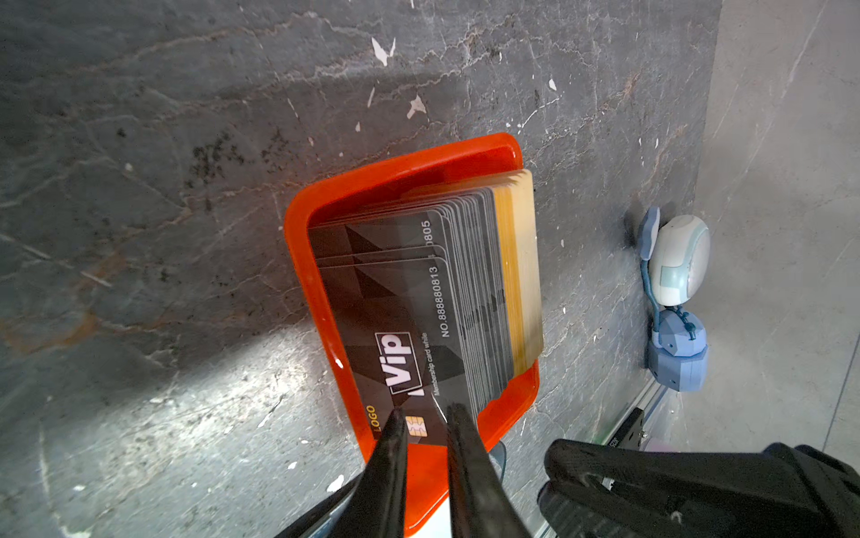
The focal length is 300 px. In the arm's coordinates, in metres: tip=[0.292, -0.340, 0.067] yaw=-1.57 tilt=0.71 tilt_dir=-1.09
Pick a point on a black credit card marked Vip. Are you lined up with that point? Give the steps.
Black credit card marked Vip: at (398, 361)
Where the gripper would land if lowered straight down: (367, 372)
Gap right in the image ~ 0.009 m
Gap up in the image ~ 0.006 m
Image right, in the arm's axes = (cos(yaw), sin(yaw)) = (cos(-1.57), sin(-1.57)) = (0.001, -1.000)
Image up, in the arm's axes = (-sin(yaw), cos(yaw)) = (1.000, 0.001)
Move = gap right * image right + gap up * image up = 0.009 * (0.001, -1.000) + 0.006 * (1.000, 0.001) = (0.006, -0.009) m
Goal = tip + move = (0.292, -0.340) + (0.006, -0.009) = (0.298, -0.349) m
Distance to move = sqrt(0.006**2 + (-0.009)**2) = 0.011 m
Lined up (within 0.02 m)? 0.011 < 0.02, so yes
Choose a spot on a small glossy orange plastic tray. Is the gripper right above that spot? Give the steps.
Small glossy orange plastic tray: at (449, 158)
Where the gripper would land if lowered straight down: (367, 372)
Gap right in the image ~ 0.018 m
Gap up in the image ~ 0.079 m
Image right, in the arm's axes = (cos(yaw), sin(yaw)) = (cos(-1.57), sin(-1.57)) = (0.001, -1.000)
Image up, in the arm's axes = (-sin(yaw), cos(yaw)) = (1.000, 0.001)
Move = gap right * image right + gap up * image up = 0.018 * (0.001, -1.000) + 0.079 * (1.000, 0.001) = (0.079, -0.018) m
Goal = tip + move = (0.292, -0.340) + (0.079, -0.018) = (0.371, -0.358) m
Distance to move = sqrt(0.079**2 + (-0.018)**2) = 0.081 m
Lined up (within 0.02 m)? 0.081 >= 0.02, so no
